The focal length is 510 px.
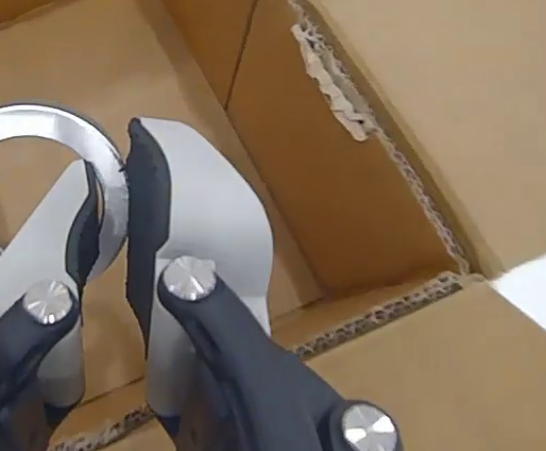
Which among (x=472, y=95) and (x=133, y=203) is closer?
(x=133, y=203)

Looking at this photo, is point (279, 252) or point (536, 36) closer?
point (536, 36)

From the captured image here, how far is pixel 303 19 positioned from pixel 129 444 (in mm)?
183

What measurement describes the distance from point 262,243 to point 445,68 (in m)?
0.139

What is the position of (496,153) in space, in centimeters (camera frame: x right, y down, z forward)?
(7.8, -2.6, 20.3)

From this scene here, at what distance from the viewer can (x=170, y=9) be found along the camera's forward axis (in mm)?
372

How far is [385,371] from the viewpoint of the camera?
18.9 cm

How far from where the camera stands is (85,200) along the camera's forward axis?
107mm

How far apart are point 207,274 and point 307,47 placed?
16.2cm

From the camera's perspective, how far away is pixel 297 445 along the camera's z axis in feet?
0.233

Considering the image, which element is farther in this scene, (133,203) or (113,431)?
(113,431)

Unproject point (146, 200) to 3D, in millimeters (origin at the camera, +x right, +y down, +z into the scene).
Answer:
(-28, -5, 109)

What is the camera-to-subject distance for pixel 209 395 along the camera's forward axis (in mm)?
80

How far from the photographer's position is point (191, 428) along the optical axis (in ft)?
0.297

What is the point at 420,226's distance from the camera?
0.224 meters

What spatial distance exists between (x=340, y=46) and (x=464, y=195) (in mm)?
74

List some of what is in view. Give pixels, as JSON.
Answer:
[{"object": "metal ring", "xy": [26, 123]}]

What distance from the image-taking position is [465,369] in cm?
18.8
